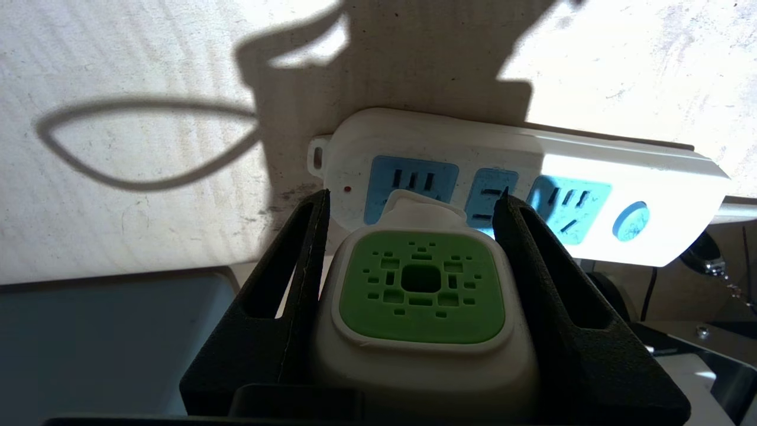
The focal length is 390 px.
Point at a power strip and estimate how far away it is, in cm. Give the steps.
Pixel: (624, 196)
Edge pixels: (308, 162), (716, 211)
Size in the image = sqrt((716 - 308)^2 + (211 - 162)^2) = 411 px
Real size ≈ 17.9 cm
Distance = focal length * real size / size in the image = 390 * 17.9 / 411 = 17.0 cm
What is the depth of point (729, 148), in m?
0.178
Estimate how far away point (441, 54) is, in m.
0.152
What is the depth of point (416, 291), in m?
0.088
